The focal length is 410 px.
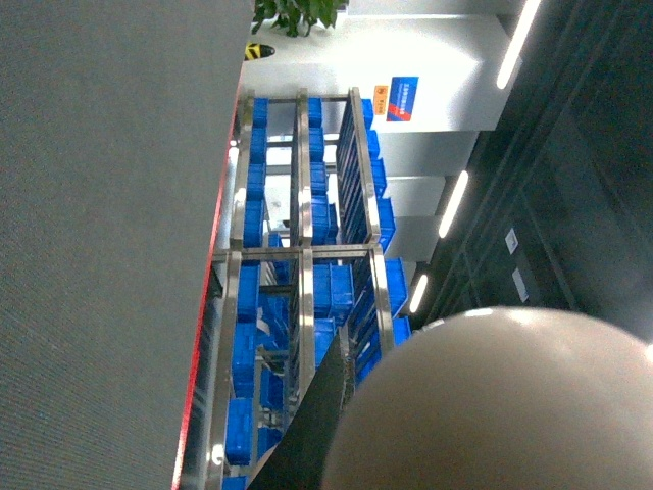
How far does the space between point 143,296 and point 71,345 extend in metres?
0.121

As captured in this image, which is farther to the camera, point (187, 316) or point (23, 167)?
point (187, 316)

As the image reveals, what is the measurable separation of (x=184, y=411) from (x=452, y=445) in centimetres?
51.1

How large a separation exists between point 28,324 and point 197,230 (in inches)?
14.41

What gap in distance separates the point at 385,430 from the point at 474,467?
0.016 m

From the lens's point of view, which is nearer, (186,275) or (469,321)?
(469,321)

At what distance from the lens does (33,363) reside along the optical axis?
0.824ft

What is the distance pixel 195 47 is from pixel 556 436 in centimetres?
71.4

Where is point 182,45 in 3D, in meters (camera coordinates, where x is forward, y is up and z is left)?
(0.568, 0.293, 0.215)

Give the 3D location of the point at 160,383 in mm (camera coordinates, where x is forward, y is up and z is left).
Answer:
(440, -137, 188)

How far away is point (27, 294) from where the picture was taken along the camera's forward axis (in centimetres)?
24.9

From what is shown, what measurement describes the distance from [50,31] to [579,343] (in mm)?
362

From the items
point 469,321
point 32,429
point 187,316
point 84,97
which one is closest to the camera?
point 469,321

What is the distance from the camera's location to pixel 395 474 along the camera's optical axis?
2.63 inches

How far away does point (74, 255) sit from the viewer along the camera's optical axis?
0.298 metres

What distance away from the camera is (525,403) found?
66 mm

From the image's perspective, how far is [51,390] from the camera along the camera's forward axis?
266mm

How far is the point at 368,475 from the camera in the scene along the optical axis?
69 mm

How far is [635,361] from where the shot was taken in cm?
6.9

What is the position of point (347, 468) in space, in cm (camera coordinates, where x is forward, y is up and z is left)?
(7.2, -3.7, -0.2)

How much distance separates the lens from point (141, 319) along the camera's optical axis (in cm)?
40.2

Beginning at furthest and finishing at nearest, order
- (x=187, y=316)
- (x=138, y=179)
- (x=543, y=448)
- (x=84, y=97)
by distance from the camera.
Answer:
(x=187, y=316), (x=138, y=179), (x=84, y=97), (x=543, y=448)
